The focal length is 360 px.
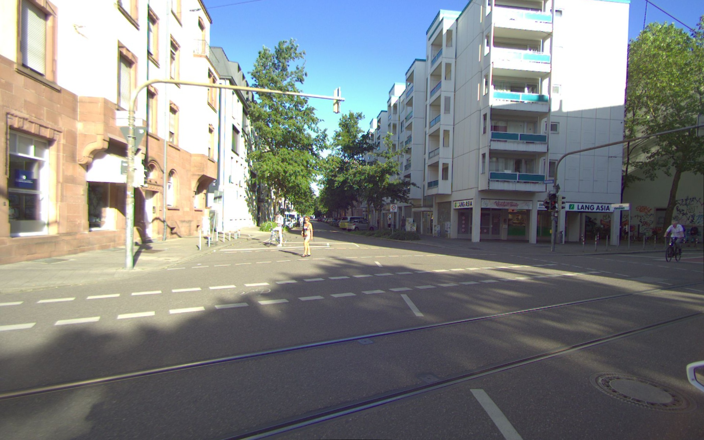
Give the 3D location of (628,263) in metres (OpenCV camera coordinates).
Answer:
(10.18, 1.47, 13.44)

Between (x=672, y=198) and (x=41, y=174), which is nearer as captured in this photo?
(x=41, y=174)

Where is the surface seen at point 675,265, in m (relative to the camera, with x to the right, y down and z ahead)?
(11.81, 1.50, 13.27)

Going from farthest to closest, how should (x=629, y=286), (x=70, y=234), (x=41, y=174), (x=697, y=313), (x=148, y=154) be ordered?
(x=148, y=154) > (x=70, y=234) > (x=41, y=174) > (x=629, y=286) > (x=697, y=313)

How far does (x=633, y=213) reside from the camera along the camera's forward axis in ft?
132

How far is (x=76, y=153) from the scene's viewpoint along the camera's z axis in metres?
12.2

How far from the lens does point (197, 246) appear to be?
53.2 feet

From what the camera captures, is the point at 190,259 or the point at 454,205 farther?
the point at 454,205

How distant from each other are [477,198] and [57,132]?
79.7 feet

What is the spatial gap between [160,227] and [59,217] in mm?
7835

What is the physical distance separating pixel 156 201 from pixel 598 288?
758 inches

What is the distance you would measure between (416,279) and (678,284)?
21.5 ft

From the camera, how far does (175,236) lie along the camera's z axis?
66.9 ft

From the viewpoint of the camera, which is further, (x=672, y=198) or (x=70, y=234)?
(x=672, y=198)

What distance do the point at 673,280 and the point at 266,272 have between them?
1078cm

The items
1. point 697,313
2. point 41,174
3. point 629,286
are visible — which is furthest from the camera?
point 41,174

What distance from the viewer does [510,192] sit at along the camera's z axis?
27.4 meters

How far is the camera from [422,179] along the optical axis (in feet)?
115

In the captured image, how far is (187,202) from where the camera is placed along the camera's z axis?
2376 centimetres

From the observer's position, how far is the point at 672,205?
37.2 metres

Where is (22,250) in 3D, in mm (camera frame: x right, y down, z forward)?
(-9300, 754, 10099)

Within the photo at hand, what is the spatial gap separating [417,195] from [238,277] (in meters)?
34.1

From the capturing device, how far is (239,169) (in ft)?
132
